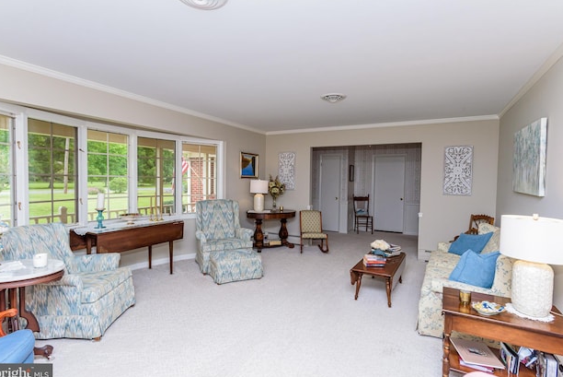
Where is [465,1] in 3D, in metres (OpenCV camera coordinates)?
(1.03, -1.05, 1.73)

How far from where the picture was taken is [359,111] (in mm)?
4431

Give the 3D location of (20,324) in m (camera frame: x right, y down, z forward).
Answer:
(-2.06, 1.07, 2.46)

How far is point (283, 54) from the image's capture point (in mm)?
2510

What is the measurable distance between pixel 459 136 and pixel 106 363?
17.2ft

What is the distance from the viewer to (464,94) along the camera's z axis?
139 inches

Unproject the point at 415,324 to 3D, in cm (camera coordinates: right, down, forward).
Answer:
(121, 123, 281)

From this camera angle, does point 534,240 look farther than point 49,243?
No

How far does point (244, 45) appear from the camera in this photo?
7.70 ft

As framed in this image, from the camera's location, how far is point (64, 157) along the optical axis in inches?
143

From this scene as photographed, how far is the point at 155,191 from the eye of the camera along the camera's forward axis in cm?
472

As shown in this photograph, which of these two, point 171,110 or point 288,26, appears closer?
point 288,26

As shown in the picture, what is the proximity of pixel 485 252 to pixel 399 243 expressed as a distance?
320 cm

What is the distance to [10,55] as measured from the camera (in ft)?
8.68

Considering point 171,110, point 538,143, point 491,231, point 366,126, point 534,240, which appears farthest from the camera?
point 366,126

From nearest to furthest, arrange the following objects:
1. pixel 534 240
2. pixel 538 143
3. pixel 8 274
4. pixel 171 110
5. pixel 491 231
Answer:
1. pixel 534 240
2. pixel 8 274
3. pixel 538 143
4. pixel 491 231
5. pixel 171 110

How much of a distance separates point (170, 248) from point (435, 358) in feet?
10.9

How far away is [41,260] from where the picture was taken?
226 centimetres

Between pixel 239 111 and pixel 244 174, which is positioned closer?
pixel 239 111

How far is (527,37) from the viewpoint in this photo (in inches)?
84.6

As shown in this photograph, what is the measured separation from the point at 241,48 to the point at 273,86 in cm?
97

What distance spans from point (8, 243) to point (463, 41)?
383 cm

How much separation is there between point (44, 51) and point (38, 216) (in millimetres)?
1769
